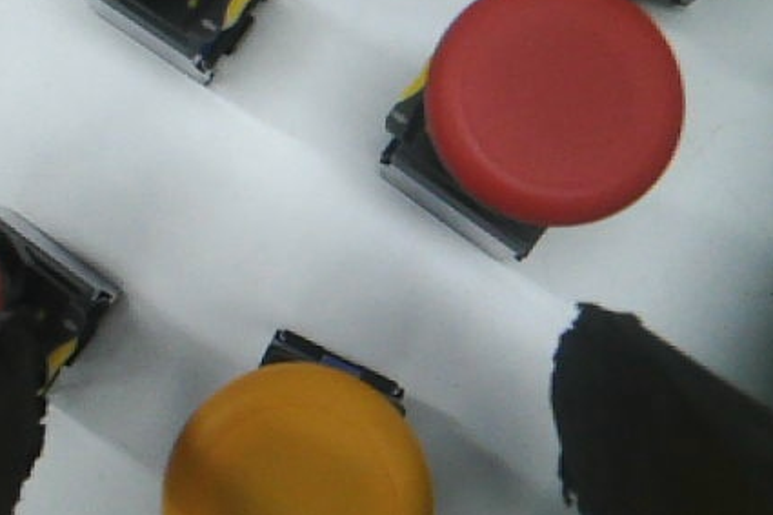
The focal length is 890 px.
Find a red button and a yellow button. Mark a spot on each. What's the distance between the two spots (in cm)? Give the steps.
Red button: at (553, 104), depth ~ 13.3 cm
Yellow button: at (299, 514), depth ~ 12.4 cm
Offset across the image ~ 6.9 cm
Depth offset = 13.3 - 12.4 = 0.9 cm
Straight-line distance = sqrt(offset across the image**2 + depth offset**2) = sqrt(6.9**2 + 0.9**2) = 7.0 cm
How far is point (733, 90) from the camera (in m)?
0.209
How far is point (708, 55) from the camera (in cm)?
21.1
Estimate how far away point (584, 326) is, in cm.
11.7
